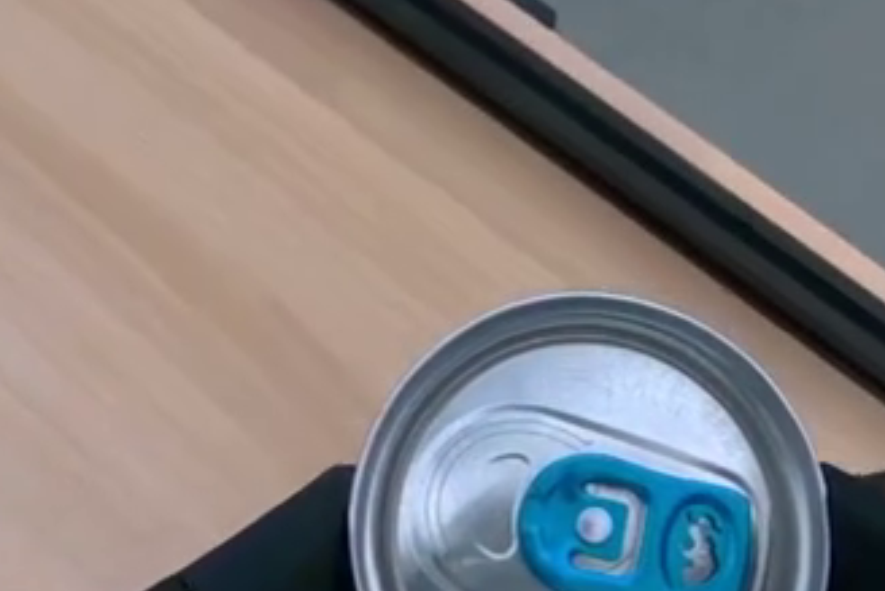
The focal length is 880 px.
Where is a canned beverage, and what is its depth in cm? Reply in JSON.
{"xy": [589, 514], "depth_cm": 9.3}
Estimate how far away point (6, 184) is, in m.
0.24
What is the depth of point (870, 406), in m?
0.28
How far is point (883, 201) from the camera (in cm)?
127.9
